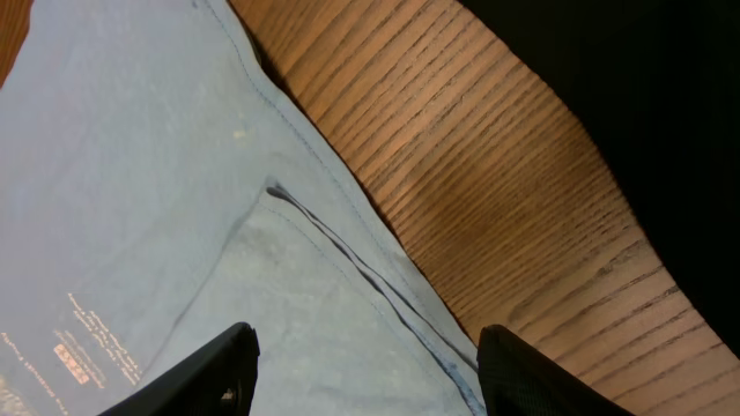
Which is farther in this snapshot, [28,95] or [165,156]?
[28,95]

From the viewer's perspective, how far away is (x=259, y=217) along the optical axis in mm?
216

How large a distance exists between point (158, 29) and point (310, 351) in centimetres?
20.5

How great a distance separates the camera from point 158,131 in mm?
224

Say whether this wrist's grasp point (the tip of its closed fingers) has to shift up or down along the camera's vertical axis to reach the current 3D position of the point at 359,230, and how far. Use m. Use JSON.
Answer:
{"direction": "up", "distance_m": 0.022}

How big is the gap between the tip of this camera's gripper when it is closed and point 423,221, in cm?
9.8

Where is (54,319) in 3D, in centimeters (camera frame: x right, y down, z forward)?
(-26.6, 9.6, 31.6)

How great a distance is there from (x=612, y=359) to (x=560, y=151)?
0.101 metres

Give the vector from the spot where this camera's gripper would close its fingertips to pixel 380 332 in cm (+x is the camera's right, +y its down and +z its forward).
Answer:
(0.8, 3.5, 11.5)

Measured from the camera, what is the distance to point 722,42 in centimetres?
12.7

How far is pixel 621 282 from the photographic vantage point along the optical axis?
16.2 cm

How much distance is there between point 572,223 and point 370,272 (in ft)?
0.327

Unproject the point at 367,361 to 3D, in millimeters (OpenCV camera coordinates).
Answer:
(0, 90, 218)

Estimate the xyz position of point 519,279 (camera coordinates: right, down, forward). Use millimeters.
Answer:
(72, 34, 177)

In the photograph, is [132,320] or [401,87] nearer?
[401,87]

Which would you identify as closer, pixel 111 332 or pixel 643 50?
pixel 643 50

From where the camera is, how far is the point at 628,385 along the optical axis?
0.568 feet

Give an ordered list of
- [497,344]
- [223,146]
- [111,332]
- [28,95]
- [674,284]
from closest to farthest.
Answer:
1. [497,344]
2. [674,284]
3. [223,146]
4. [28,95]
5. [111,332]

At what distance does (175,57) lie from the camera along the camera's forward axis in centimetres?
20.6

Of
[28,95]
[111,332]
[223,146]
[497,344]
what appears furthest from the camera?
[111,332]

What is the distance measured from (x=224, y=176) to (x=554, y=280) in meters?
0.181

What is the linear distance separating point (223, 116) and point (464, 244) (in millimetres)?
145

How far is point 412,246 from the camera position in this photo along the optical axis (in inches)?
7.49

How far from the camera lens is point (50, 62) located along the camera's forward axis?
0.787 ft

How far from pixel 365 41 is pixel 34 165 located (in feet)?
0.878

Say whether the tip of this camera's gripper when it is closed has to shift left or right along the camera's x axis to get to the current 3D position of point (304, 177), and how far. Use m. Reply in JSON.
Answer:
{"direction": "left", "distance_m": 0.033}

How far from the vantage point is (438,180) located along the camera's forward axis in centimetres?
17.7
